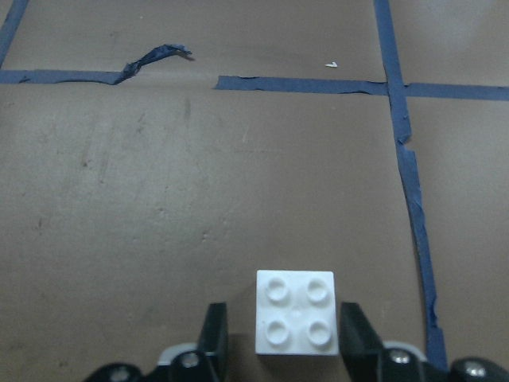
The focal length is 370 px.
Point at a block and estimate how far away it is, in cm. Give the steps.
Pixel: (296, 300)
Endpoints: (296, 354), (297, 271)
Span in pixels = √((297 − 296)² + (354 − 271)²) = 83 px
True span ≈ 3.1 cm
Distance = focal length × true span / span in pixels = 370 × 3.1 / 83 = 13.8 cm
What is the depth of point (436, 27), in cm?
23.6
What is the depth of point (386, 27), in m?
0.235
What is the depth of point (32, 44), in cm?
22.8
